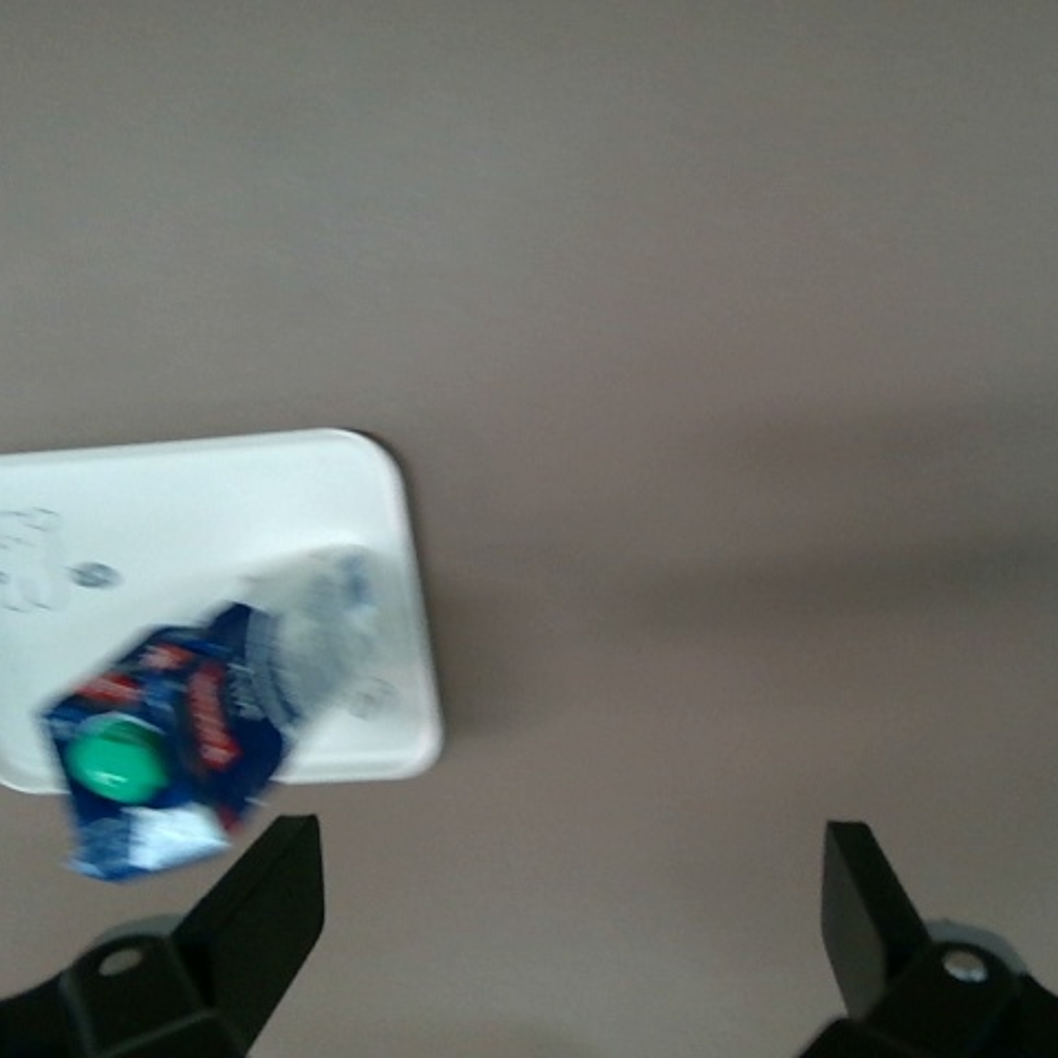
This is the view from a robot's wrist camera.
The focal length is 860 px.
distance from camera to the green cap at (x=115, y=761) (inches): 13.0
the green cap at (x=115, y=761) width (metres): 0.038
